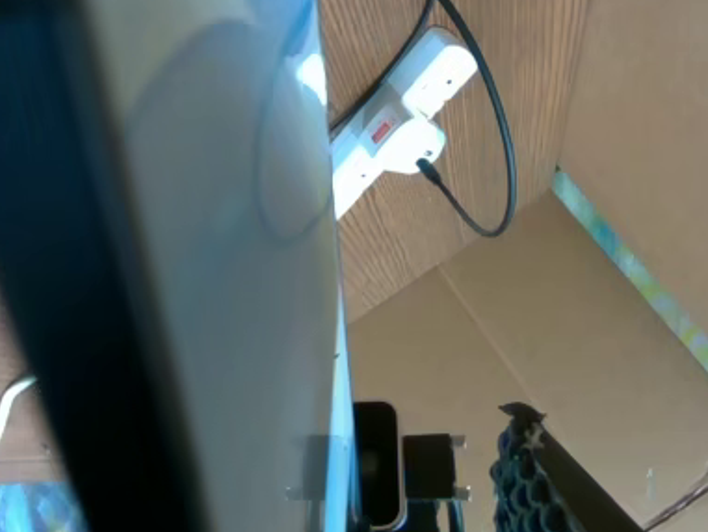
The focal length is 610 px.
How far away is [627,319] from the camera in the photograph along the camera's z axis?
0.87 m

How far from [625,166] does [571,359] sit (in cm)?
31.1

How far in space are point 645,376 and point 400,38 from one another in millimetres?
643

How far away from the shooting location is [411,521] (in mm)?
205

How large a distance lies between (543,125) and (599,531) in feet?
2.35

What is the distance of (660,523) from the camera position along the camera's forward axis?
80.1 centimetres

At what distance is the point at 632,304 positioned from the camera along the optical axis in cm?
87.6

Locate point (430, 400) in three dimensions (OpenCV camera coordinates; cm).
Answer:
(11.3, 19.7, 89.6)

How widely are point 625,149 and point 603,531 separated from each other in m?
0.68

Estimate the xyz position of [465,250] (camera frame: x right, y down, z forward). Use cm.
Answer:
(17.5, -2.5, 94.4)

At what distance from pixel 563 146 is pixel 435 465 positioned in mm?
686

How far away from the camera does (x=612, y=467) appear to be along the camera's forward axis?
2.716ft

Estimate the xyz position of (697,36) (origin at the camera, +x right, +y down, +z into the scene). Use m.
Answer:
(0.267, -0.178, 0.453)

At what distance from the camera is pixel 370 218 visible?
0.67 m

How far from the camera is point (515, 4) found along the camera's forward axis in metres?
0.49

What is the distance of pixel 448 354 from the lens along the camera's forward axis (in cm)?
90.8

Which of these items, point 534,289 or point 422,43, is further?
point 534,289

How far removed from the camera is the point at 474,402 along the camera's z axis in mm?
884

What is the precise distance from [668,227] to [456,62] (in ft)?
1.25

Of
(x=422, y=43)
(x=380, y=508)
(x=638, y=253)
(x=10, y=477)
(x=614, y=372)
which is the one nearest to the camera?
(x=380, y=508)

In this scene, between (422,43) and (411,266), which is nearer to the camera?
(422,43)

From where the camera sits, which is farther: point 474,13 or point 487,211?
point 487,211

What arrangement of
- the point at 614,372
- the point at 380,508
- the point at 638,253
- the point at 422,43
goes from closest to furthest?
the point at 380,508 < the point at 422,43 < the point at 638,253 < the point at 614,372
